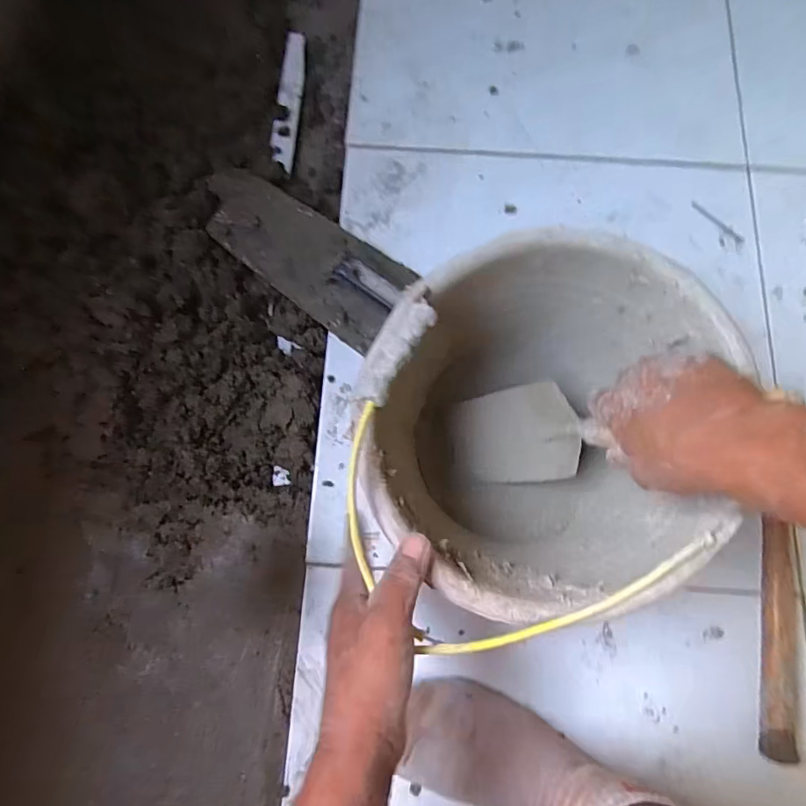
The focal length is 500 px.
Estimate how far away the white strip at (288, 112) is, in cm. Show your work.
Edge pixels: (300, 32), (280, 167)
Real span ≈ 18.3 cm
Span in pixels = √((300 − 280)² + (167 − 32)²) = 136 px
Distance = focal length × real span ÷ span in pixels = 500 × 18.3 ÷ 136 = 67.3 cm
